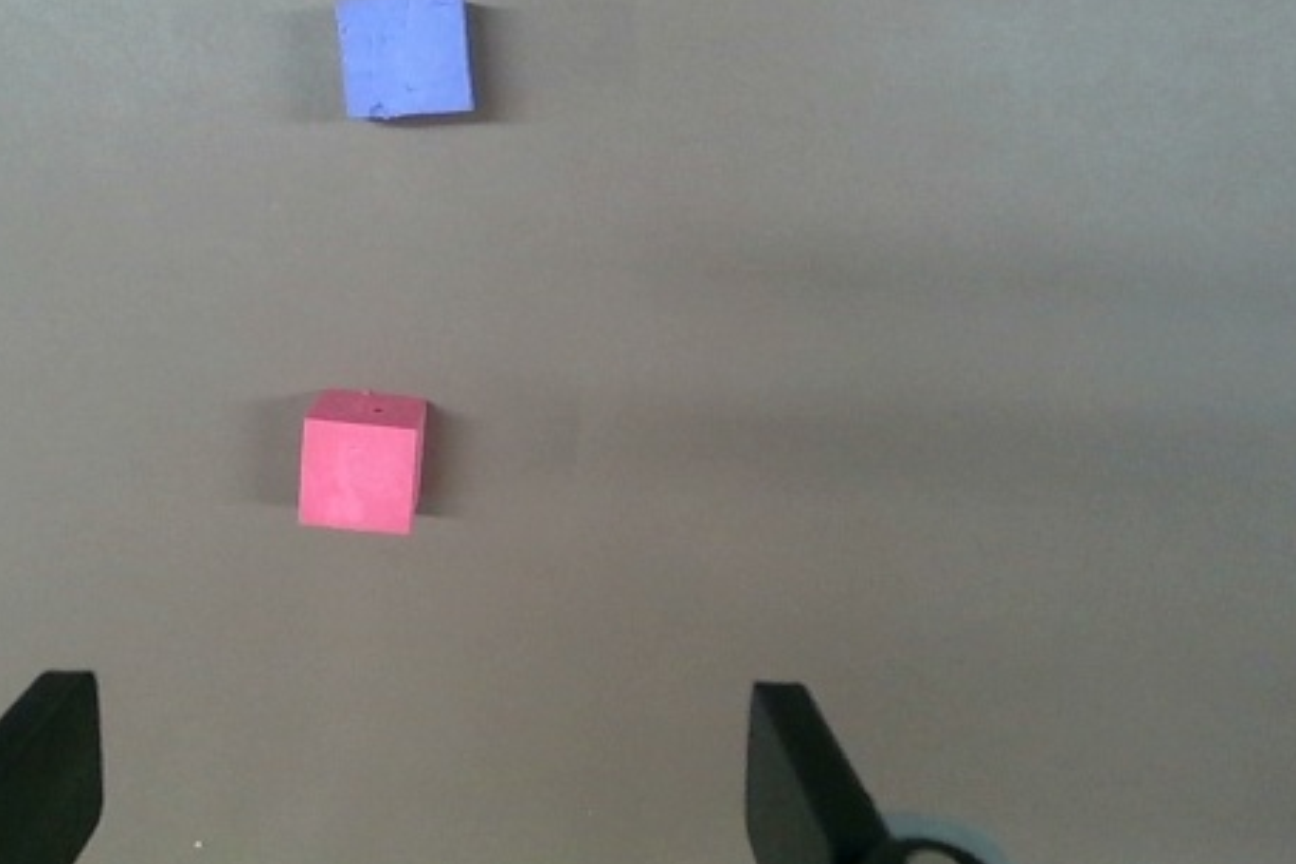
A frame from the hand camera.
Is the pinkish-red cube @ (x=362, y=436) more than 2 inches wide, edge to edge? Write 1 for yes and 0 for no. 1
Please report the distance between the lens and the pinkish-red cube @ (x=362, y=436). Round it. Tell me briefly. Approximately 23 inches.
